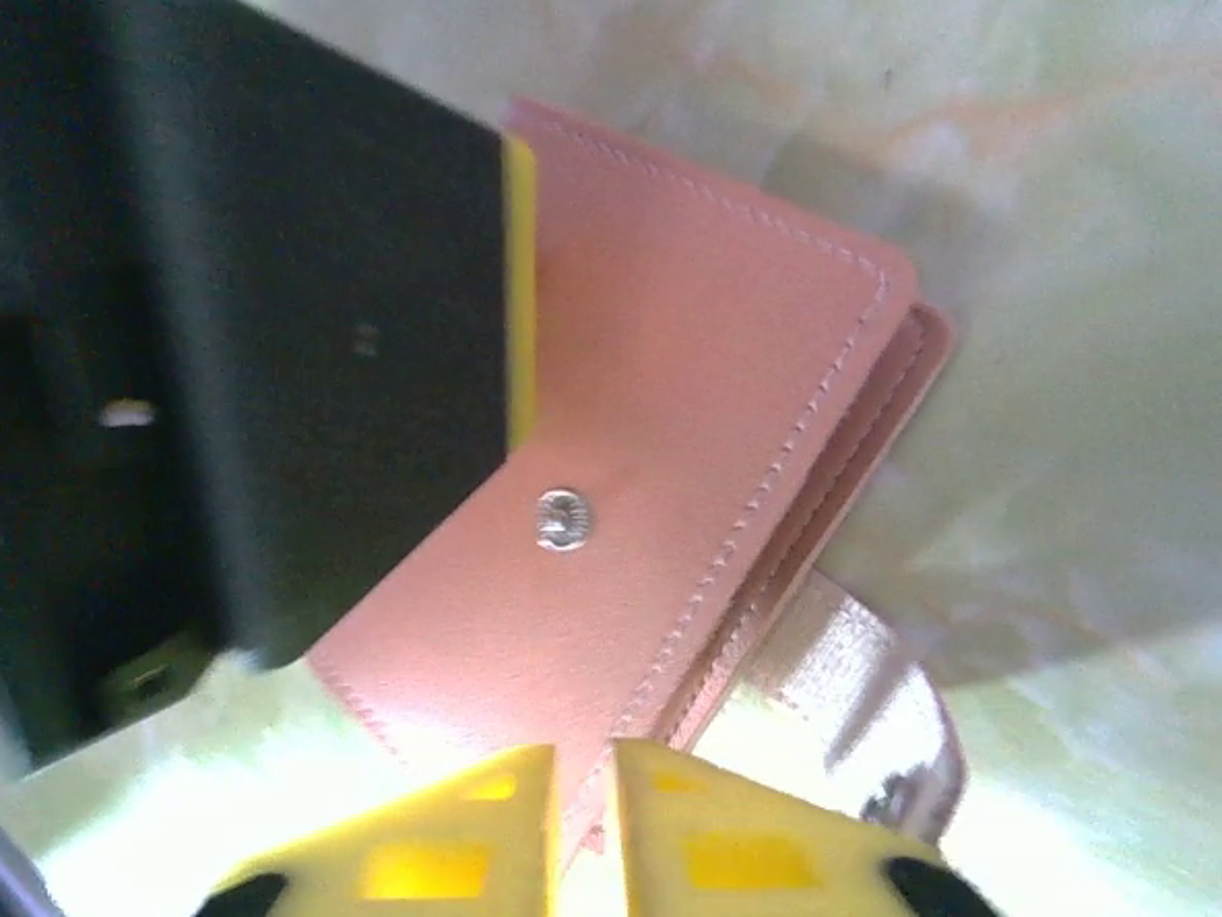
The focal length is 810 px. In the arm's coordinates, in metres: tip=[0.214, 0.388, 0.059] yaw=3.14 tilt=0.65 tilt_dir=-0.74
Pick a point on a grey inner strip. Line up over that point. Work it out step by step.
Grey inner strip: pixel (872, 694)
Going straight down, the gripper lands at: (686, 702)
Error right in the picture: about 0.024 m
Error up in the picture: about 0.001 m
Picture right, in the arm's axes = (cos(yaw), sin(yaw)) = (cos(3.14), sin(3.14)) = (-1.000, 0.002)
Picture up, in the arm's axes = (-sin(yaw), cos(yaw)) = (-0.002, -1.000)
Move = error right * picture right + error up * picture up = 0.024 * (-1.000, 0.002) + 0.001 * (-0.002, -1.000) = (-0.024, -0.001) m
New position = tip + move = (0.214, 0.388) + (-0.024, -0.001) = (0.190, 0.387) m
Length of the move = sqrt((-0.024)^2 + (-0.001)^2) = 0.024 m
Already lined up (within 0.02 m)? 0.024 >= 0.02, so no
